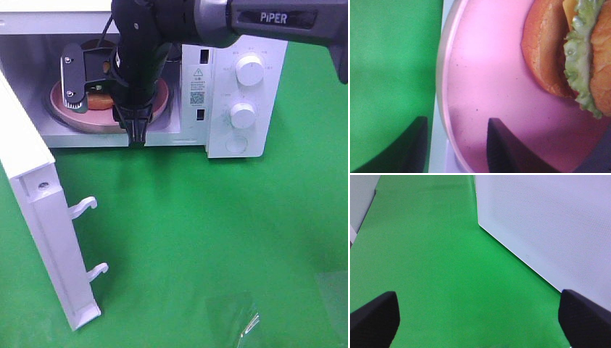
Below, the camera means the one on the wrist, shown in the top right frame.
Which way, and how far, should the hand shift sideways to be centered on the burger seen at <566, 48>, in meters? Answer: Should be 0.071 m right.
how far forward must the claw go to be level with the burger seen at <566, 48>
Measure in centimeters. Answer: Approx. 4.9 cm.
